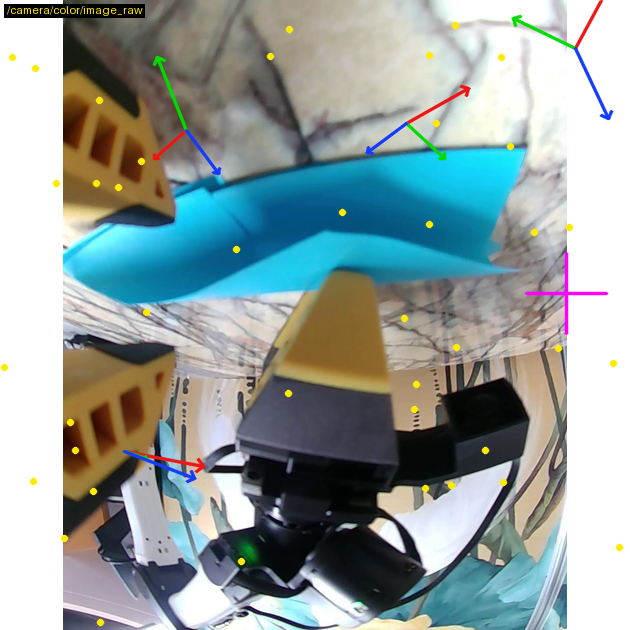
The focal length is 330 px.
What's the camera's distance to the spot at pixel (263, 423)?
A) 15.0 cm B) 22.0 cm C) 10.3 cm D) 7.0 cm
C) 10.3 cm
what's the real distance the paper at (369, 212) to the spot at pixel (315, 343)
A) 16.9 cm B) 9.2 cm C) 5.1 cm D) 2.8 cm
C) 5.1 cm
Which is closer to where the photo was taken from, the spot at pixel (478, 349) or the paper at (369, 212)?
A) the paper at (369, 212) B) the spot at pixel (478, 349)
A) the paper at (369, 212)
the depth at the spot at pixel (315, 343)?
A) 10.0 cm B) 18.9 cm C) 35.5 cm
A) 10.0 cm
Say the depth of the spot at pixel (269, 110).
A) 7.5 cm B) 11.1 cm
A) 7.5 cm
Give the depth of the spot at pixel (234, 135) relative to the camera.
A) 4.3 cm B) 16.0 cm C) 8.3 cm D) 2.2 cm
C) 8.3 cm
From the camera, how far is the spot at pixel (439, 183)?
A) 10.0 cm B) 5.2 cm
A) 10.0 cm
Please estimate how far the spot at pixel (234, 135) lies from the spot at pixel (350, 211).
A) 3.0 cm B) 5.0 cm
B) 5.0 cm
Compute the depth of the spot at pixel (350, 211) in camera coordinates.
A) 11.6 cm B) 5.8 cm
A) 11.6 cm
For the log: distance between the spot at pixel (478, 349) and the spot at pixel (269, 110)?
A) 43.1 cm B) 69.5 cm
A) 43.1 cm
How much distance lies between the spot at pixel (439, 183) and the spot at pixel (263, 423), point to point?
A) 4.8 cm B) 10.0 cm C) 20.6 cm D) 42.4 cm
B) 10.0 cm
